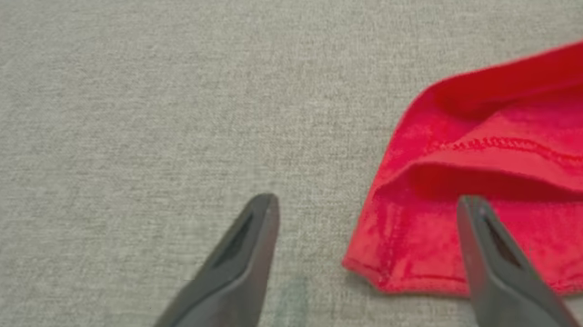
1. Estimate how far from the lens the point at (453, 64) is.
179 mm
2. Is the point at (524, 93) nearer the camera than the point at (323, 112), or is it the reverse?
the point at (524, 93)
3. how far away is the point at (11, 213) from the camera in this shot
162 mm
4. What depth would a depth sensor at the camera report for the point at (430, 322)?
110 mm
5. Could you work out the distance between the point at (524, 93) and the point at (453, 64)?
52 mm
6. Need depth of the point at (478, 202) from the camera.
93 mm
